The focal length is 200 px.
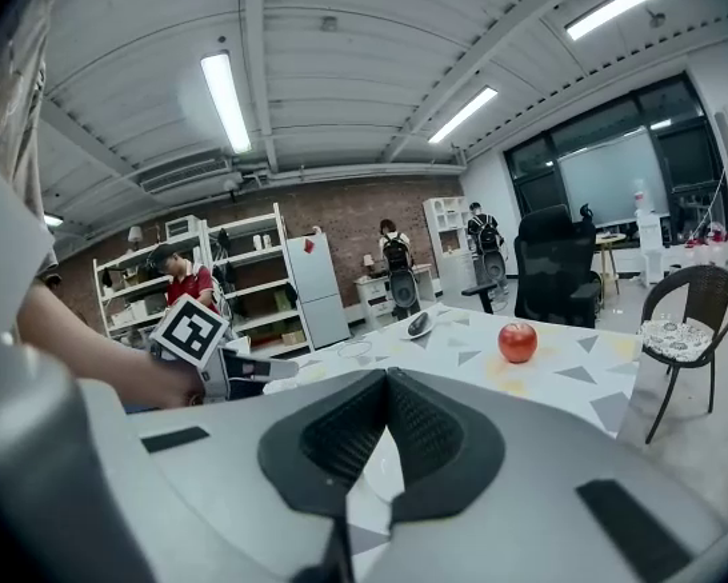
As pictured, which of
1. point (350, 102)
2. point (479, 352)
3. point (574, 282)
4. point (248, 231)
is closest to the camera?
point (479, 352)

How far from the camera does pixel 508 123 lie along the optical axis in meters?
2.305

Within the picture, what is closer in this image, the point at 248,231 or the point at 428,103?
the point at 428,103

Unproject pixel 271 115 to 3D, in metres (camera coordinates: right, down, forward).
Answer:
(-1.144, -1.996, 1.760)

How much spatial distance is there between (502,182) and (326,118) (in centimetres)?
334.7

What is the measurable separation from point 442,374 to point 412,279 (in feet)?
6.951

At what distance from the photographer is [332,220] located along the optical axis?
10.586ft

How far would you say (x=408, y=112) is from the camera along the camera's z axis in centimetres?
211.7

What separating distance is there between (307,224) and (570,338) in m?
3.347

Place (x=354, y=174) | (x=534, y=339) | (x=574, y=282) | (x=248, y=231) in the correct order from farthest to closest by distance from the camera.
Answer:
(x=354, y=174), (x=248, y=231), (x=574, y=282), (x=534, y=339)

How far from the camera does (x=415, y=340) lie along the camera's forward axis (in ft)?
1.931

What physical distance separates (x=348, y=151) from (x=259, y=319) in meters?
2.924

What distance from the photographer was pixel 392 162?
132.46 inches

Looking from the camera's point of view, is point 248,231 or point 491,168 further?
point 491,168

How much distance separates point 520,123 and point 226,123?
423.2cm

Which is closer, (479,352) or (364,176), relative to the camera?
(479,352)

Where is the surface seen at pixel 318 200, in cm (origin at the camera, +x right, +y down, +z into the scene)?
(-78.8, -148.8, 312.9)

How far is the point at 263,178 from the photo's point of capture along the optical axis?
103.05 inches

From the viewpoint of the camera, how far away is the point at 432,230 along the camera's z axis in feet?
11.888

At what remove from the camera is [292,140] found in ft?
7.665

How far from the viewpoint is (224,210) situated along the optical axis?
2748 millimetres

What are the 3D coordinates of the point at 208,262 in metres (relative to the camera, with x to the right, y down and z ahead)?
(-1.959, -0.324, 2.227)

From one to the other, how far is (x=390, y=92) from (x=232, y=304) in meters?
3.209
